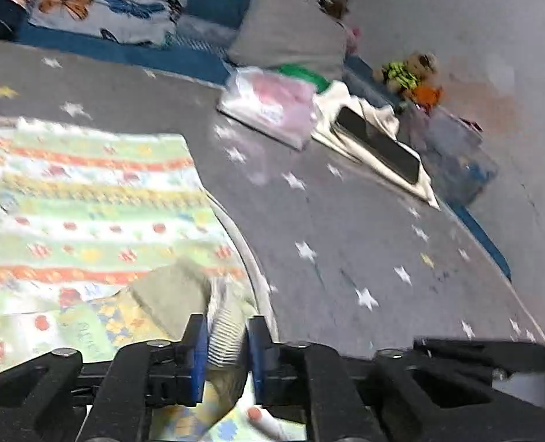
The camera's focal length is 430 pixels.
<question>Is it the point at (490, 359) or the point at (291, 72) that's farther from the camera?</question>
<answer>The point at (291, 72)</answer>
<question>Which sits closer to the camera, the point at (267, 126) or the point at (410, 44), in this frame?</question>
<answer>The point at (267, 126)</answer>
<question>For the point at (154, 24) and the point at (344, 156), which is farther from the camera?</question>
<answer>The point at (154, 24)</answer>
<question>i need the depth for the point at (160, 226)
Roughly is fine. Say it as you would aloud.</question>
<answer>Thirty-two centimetres</answer>
